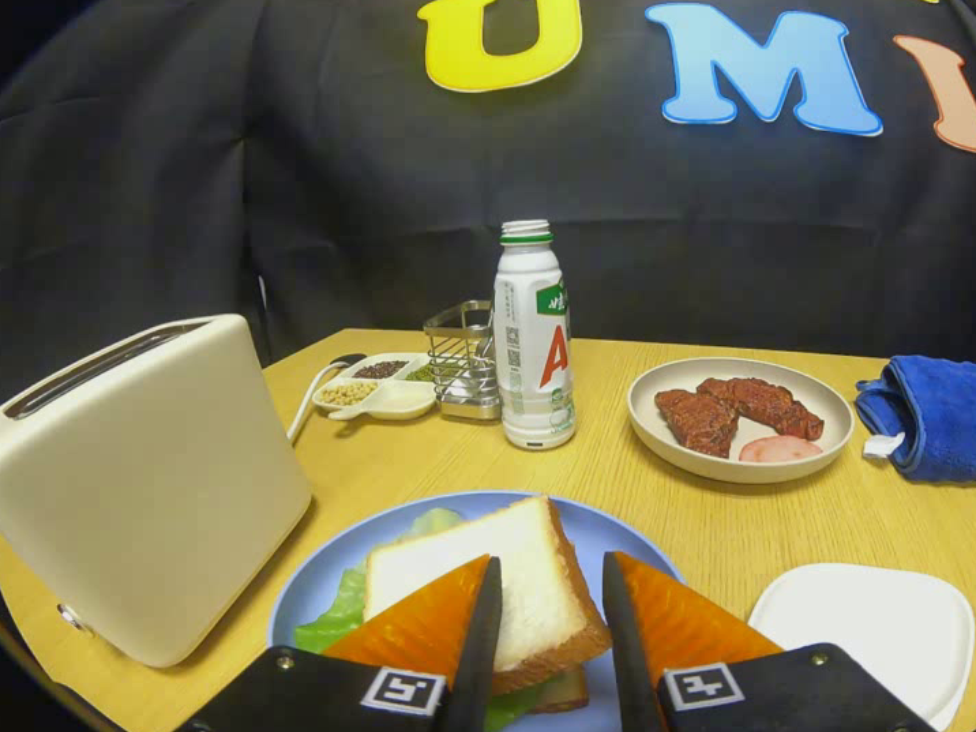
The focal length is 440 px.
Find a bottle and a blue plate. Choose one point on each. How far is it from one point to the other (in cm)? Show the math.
Bottle: at (533, 340), depth ≈ 34.0 cm
Blue plate: at (618, 530), depth ≈ 23.9 cm
Difference in the image plane ≈ 14.5 cm
Depth difference = 34.0 − 23.9 = 10.1 cm
Straight-line distance = √(difference in the image plane² + depth difference²) = √(14.5² + 10.1²) = 17.7 cm
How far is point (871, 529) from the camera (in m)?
0.23
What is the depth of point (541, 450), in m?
0.38
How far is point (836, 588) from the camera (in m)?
0.19
